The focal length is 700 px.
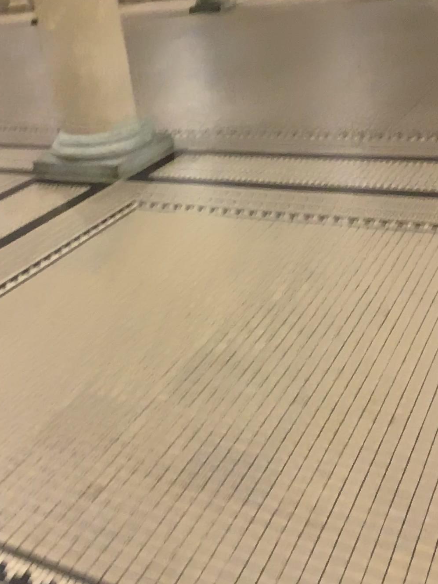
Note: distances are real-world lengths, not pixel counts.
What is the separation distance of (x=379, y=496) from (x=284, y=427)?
1.29ft

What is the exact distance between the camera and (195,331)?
2722 mm

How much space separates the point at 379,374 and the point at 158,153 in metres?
2.80

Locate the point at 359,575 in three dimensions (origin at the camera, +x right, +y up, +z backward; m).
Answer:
(0.32, -0.65, -1.65)

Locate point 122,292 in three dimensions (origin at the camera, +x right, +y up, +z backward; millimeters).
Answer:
(-429, 0, -3118)

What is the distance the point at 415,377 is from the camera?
2.32 metres

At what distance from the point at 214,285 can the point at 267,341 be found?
1.73 feet

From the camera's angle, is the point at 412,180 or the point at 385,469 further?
the point at 412,180

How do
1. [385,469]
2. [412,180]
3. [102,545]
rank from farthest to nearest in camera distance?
[412,180], [385,469], [102,545]

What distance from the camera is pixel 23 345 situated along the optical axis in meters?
2.80

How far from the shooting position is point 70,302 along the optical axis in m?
3.10

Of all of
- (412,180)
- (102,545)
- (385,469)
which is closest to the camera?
(102,545)

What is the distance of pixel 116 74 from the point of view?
469cm

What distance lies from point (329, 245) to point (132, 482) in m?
1.71

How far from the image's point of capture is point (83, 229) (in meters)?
3.86

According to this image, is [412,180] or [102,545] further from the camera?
[412,180]

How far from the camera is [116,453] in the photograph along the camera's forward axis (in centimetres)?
213

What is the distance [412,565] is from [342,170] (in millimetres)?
2939

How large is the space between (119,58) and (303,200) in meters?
1.81

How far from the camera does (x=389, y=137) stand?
480 centimetres

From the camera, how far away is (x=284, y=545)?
5.77 feet

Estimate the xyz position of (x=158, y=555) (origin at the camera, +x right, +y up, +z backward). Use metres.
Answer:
(-0.15, -0.65, -1.76)
